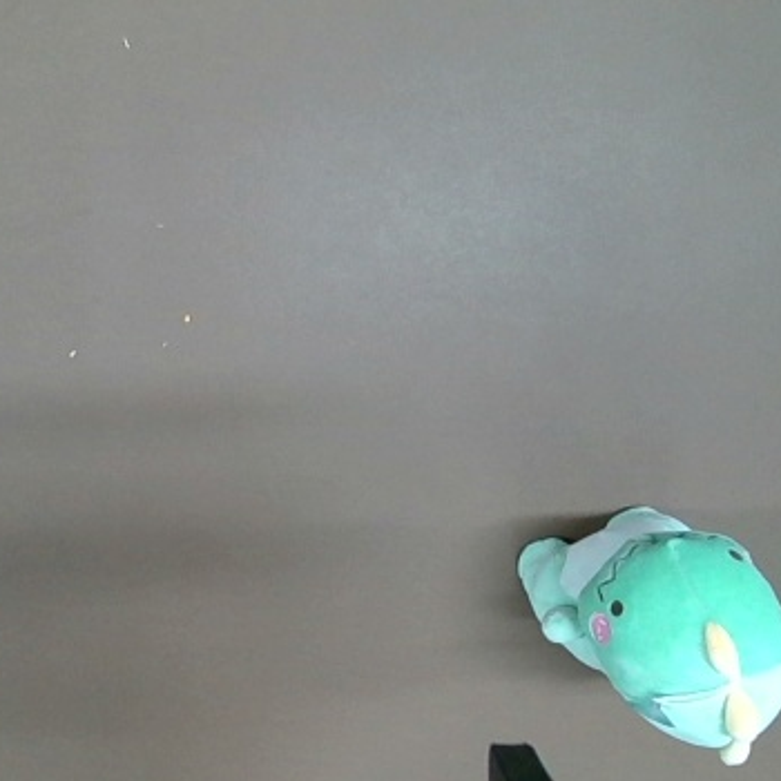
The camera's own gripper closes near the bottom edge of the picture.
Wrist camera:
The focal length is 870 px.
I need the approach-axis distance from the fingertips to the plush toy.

Approx. 0.264 m.

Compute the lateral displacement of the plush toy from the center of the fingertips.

0.203 m right.

